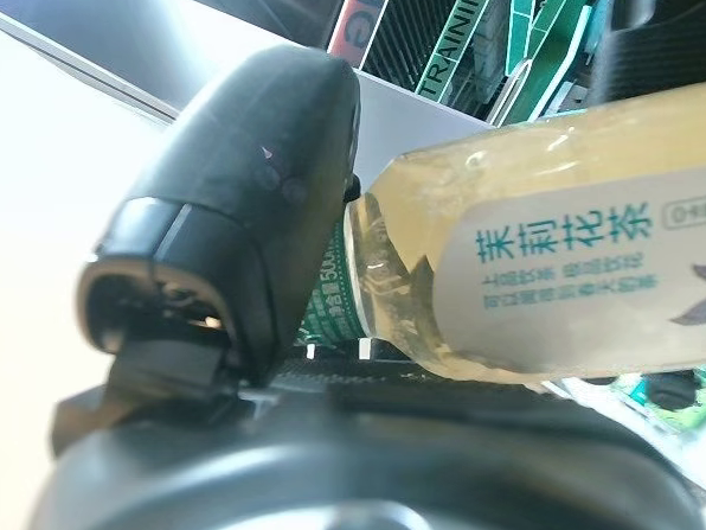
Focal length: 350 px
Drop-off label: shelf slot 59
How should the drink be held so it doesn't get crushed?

Gently but firmly, around its body

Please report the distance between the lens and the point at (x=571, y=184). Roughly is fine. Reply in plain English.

It's roughly 3in from the lens.

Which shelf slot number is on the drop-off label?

59

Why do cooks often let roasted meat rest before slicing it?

Resting helps the meat keep more of its juices when it is cut.

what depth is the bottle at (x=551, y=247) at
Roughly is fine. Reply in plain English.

It's 3in away.

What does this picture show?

A close-up from a gripper camera shows a black gripper finger near the green cap of a drink bottle lying on its side, with green and black items behind it.

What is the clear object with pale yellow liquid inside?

A bottle of jasmine tea

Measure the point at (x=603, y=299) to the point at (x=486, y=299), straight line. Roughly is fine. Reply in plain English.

I'd say 1in.

